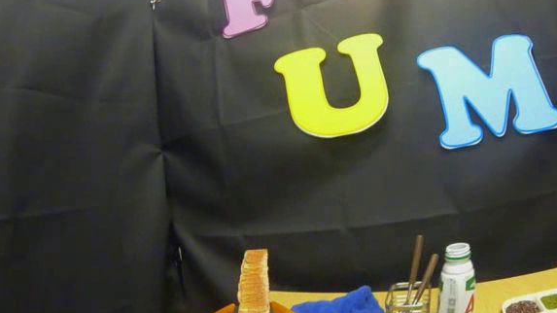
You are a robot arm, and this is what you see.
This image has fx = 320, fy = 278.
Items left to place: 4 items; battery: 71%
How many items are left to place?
4 items

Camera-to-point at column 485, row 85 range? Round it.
It's roughly 0.66 m from the lens.

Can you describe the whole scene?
A creased black sheet fills most of the view, with large pink, yellow and blue letters on it. Along the bottom is a table with a stack of what looks like toasted bread slices, a bunched blue cloth, a holder with brown sticks and a white bottle. Part of a pale tray with dark and green contents shows at the right edge.

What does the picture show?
A black backdrop with colourful letters hangs behind a table holding a bottle, a blue cloth and other items.

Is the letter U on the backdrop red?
No, the letter U is yellow.

